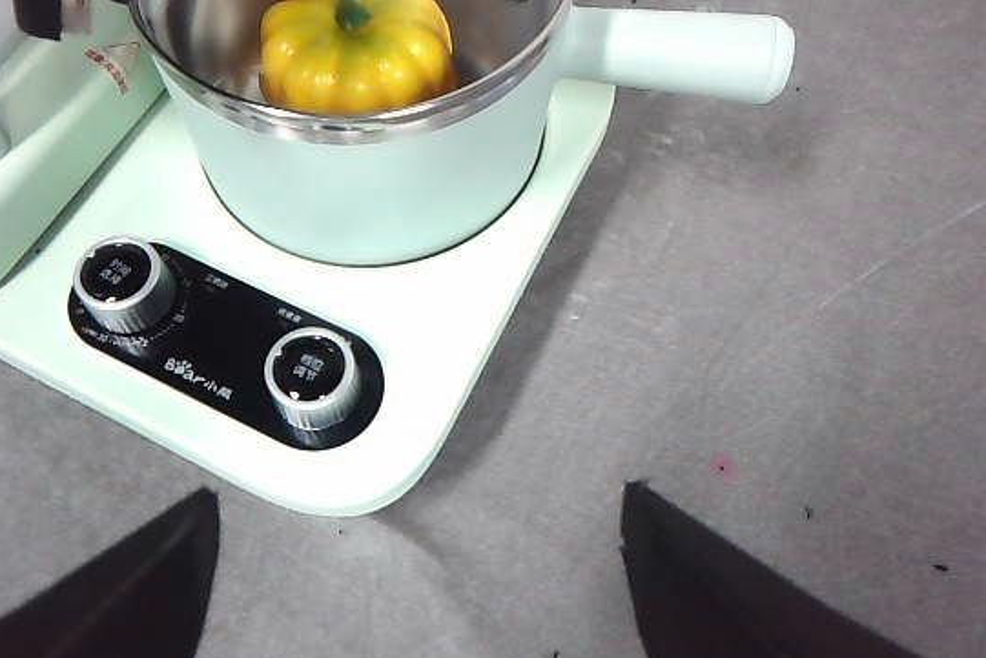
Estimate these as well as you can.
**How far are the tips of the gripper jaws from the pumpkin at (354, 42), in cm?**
My estimate: 24 cm.

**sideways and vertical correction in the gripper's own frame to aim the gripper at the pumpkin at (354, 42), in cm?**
It's 3 cm left and 6 cm up in the gripper's frame.

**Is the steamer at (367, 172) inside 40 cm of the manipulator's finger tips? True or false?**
True

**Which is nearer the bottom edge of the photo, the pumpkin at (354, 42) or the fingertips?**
The fingertips are closer to the bottom edge than the pumpkin at (354, 42).

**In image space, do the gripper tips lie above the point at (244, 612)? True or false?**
True.

